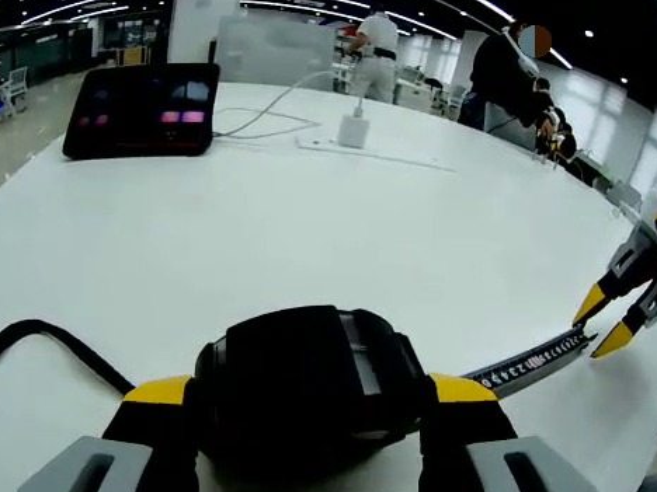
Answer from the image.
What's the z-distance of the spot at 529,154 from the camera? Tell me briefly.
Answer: The z-distance from the camera to the spot at 529,154 is 1102 mm.
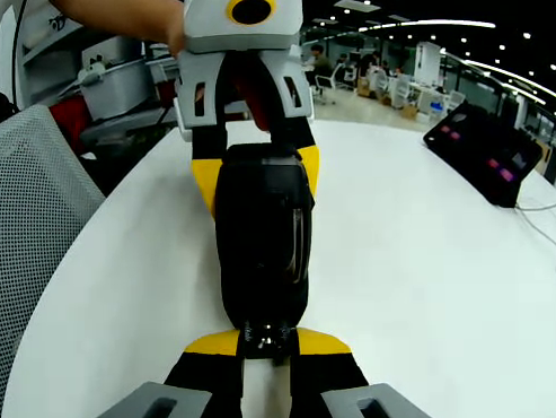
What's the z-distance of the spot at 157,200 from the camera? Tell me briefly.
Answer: The z-distance from the camera to the spot at 157,200 is 247 mm.
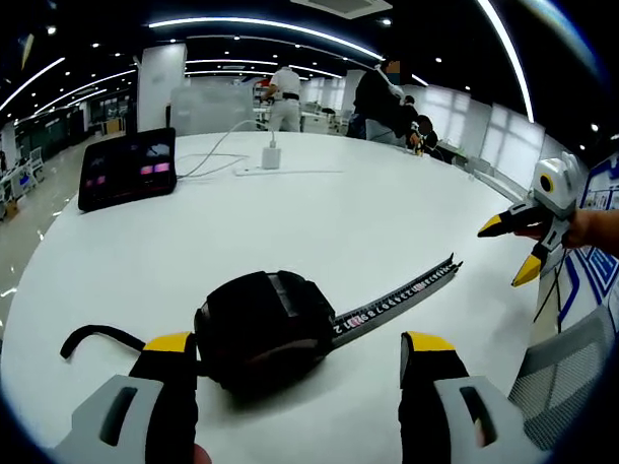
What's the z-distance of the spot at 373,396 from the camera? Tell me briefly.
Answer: The z-distance from the camera to the spot at 373,396 is 126 mm.
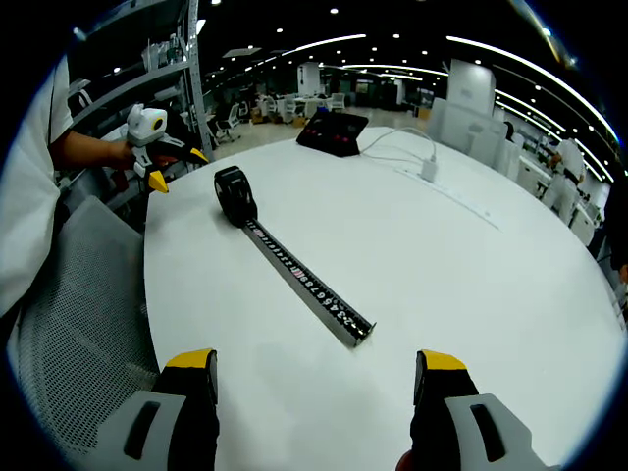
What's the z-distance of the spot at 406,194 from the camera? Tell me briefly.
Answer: The z-distance from the camera to the spot at 406,194 is 359 mm.
